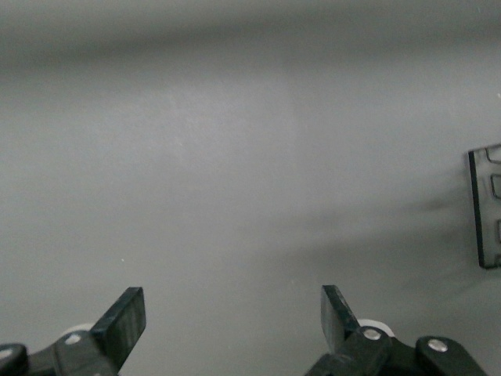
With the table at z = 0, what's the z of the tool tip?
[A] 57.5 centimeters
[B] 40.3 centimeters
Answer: [B] 40.3 centimeters
